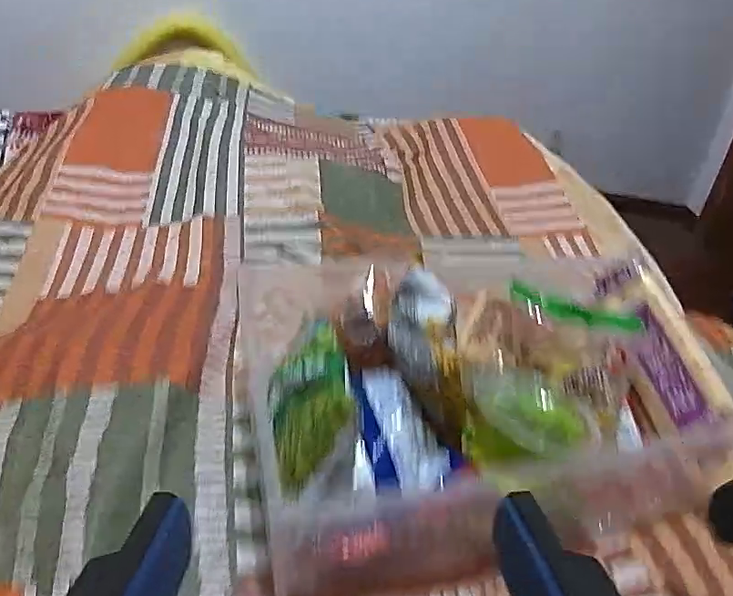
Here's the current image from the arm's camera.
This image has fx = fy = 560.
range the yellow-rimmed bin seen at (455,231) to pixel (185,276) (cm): can't see any yellow-rimmed bin
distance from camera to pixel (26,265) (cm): 46.5
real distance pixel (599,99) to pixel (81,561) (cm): 208.9
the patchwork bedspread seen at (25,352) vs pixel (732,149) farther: pixel (732,149)
